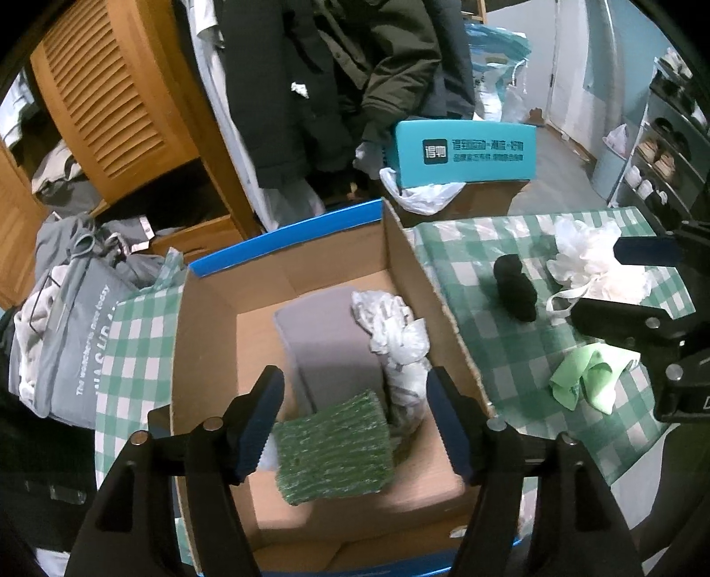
Give me the depth of the spot at pixel (146, 172).
1) 36.2 in
2) 19.9 in
Answer: 2
Depth reading at the spot at pixel (584, 285)?
1) 9.1 in
2) 14.9 in
3) 5.6 in
4) 24.4 in
Answer: 1
Compute the depth of the spot at pixel (171, 322) in camera coordinates.
1) 5.9 in
2) 9.2 in
3) 21.8 in
4) 14.1 in
Answer: 4
please estimate depth for the spot at pixel (306, 464)
1) 6.9 in
2) 3.3 in
3) 1.6 in
4) 14.3 in
Answer: 1
Give me the range from the camera to the spot at pixel (223, 335).
1) 11.8 in
2) 19.0 in
Answer: 1
